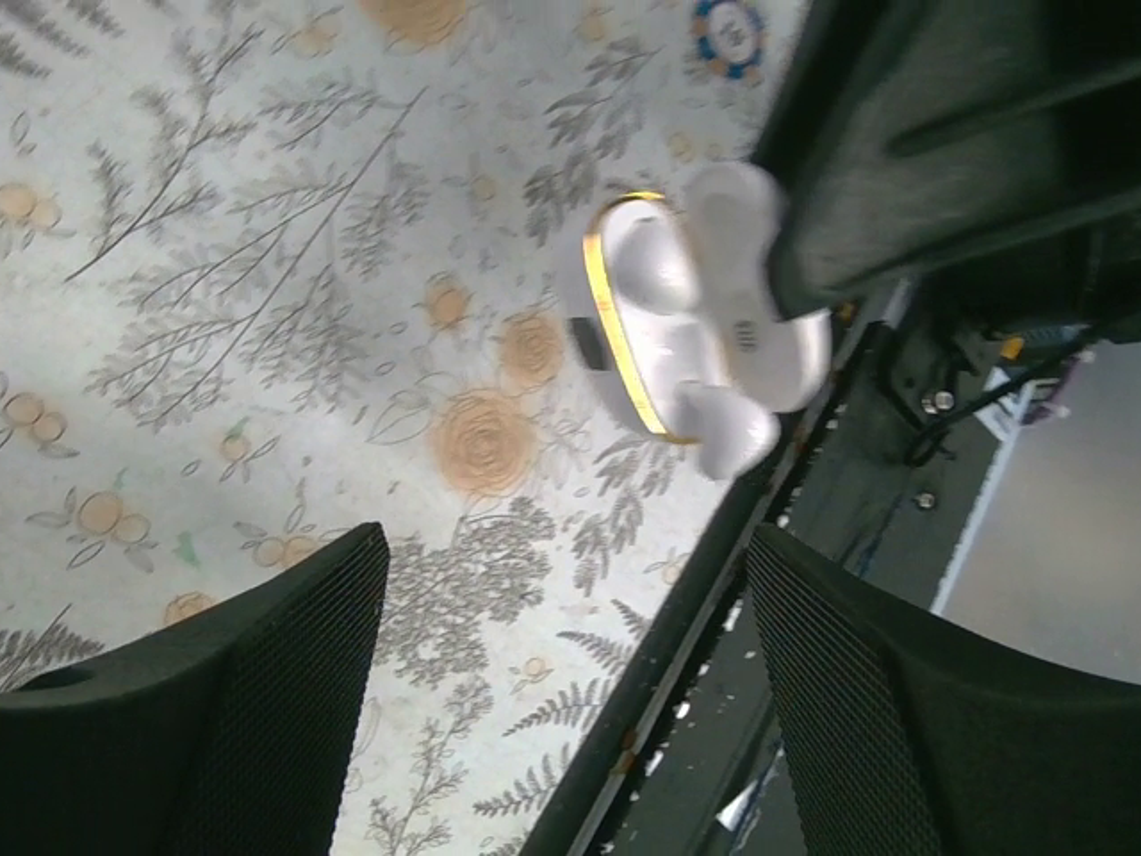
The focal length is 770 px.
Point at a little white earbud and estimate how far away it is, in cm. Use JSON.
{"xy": [649, 266], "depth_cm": 15.0}
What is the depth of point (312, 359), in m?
0.26
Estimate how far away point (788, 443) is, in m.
0.37
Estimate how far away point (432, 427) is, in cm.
28.5
